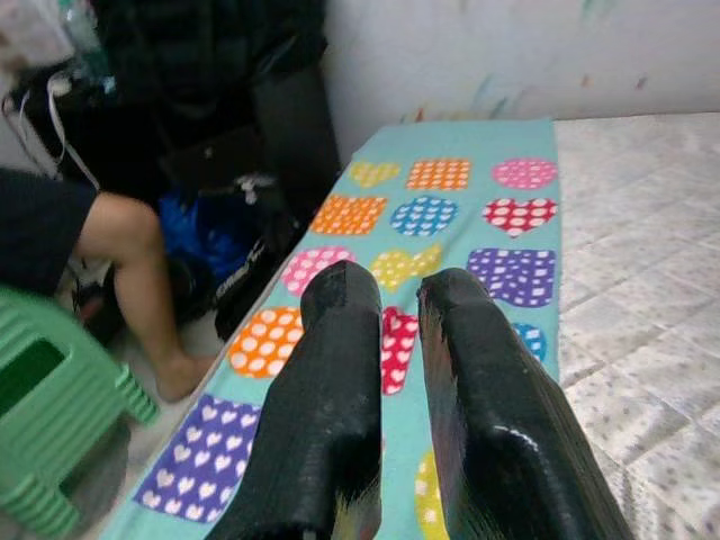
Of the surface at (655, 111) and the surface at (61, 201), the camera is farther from the surface at (655, 111).
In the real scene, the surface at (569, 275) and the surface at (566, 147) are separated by 45 cm, point to point.
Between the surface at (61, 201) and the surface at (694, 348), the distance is 105 cm.
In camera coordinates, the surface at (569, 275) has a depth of 68 cm.
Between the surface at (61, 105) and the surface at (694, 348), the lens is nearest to the surface at (694, 348).
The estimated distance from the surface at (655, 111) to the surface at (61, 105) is 144 cm.
